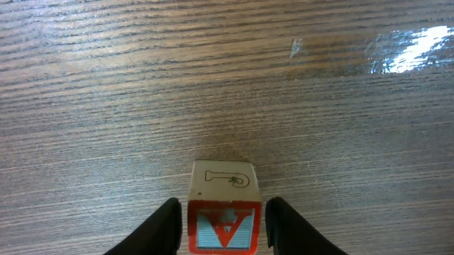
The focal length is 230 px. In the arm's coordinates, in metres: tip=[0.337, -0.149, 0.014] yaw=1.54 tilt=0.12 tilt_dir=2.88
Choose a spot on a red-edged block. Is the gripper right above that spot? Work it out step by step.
Red-edged block: at (220, 236)
Where the gripper would land: (225, 209)
Gap right in the image ≈ -0.003 m
Gap up in the image ≈ -0.008 m
Image right, in the arm's axes = (cos(yaw), sin(yaw)) = (cos(1.54), sin(1.54)) = (0.031, 1.000)
Image up, in the arm's axes = (-sin(yaw), cos(yaw)) = (-1.000, 0.031)
Move = gap right × image right + gap up × image up = -0.003 × (0.031, 1.000) + (-0.008) × (-1.000, 0.031) = (0.008, -0.003) m
Target = tip + move = (0.337, -0.149) + (0.008, -0.003) = (0.345, -0.152) m
Length of the move = √(0.008² + (-0.003)²) = 0.009 m
Lined up (within 0.02 m)? 0.009 < 0.02, so yes
